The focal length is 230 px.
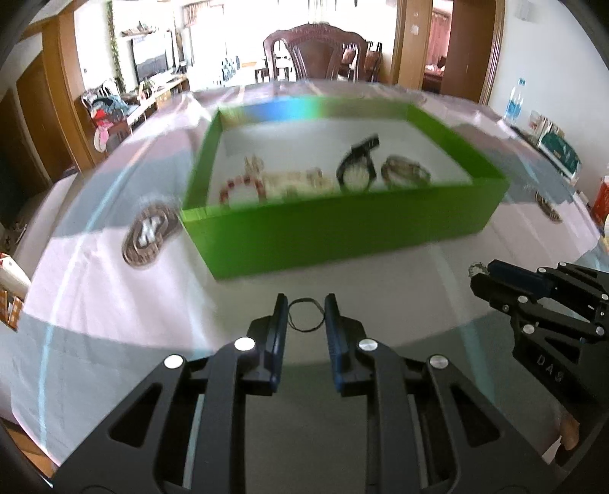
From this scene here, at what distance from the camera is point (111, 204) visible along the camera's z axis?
0.246 meters

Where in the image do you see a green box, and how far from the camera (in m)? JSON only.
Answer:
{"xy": [342, 224], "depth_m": 0.158}

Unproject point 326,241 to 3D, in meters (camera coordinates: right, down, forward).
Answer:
(0.015, 0.000, 0.169)

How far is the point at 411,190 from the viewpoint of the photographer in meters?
0.141

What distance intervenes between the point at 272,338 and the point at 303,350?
0.235ft

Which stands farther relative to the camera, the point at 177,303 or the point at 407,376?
the point at 177,303

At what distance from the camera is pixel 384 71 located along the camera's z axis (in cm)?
188.9

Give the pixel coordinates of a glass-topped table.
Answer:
(380,274)

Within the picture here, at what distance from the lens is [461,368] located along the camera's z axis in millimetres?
127

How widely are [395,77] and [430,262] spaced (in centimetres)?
241.8

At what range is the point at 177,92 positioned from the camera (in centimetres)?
330.8

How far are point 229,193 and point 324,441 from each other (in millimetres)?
242

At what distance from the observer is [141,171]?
0.297 meters

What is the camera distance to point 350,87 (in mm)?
584

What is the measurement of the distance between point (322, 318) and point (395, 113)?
30.5cm

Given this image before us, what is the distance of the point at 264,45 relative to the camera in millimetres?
735

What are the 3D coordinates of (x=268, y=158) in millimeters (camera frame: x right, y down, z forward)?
(-48, -107, 290)

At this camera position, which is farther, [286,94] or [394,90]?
[394,90]

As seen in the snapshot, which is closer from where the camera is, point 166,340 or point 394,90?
point 166,340
